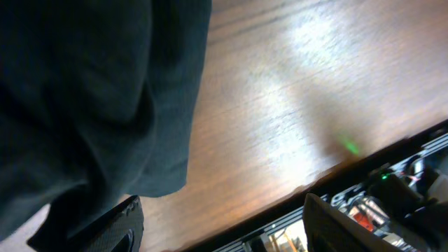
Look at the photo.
Question: is the gripper right of the fabric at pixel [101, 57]
(yes/no)
Answer: Yes.

Question: If I want the jaws centered on the fabric vertically in the wrist view, how far up or down do I go?
Answer: Around 52 mm up, I think.

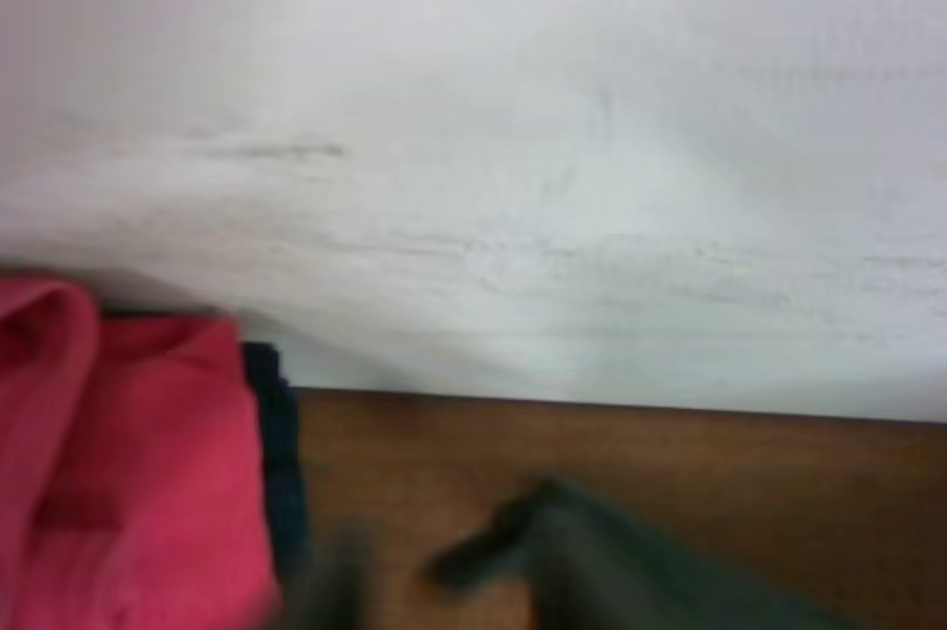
Question: is the gripper right of the cloth at pixel [66, 446]
(yes/no)
Answer: Yes.

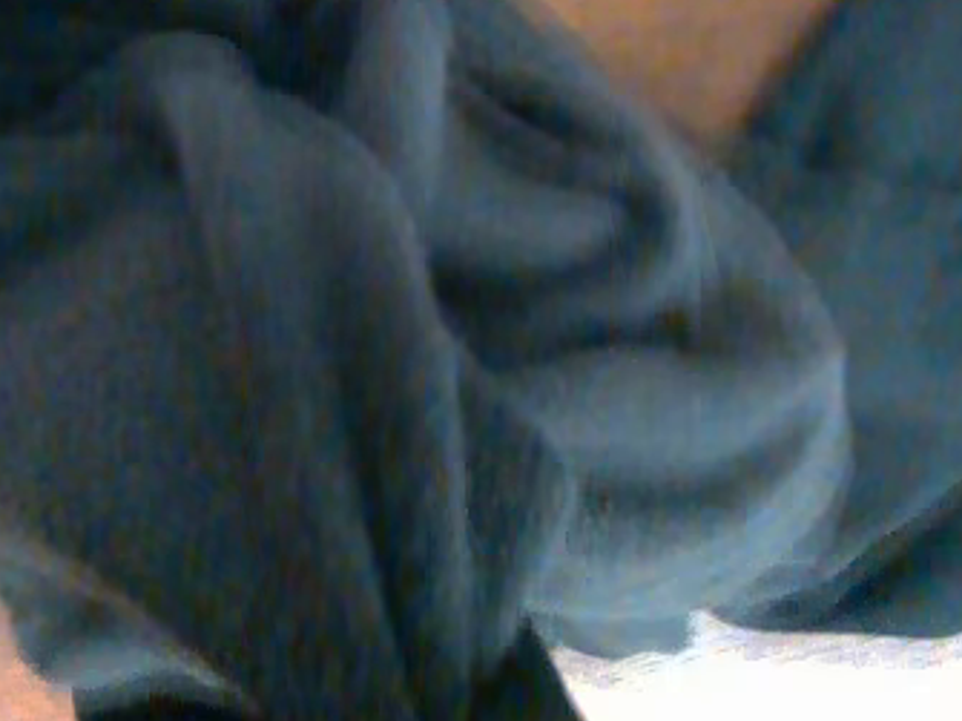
Question: is the gripper right of the cloth at pixel [190, 248]
(yes/no)
Answer: Yes.

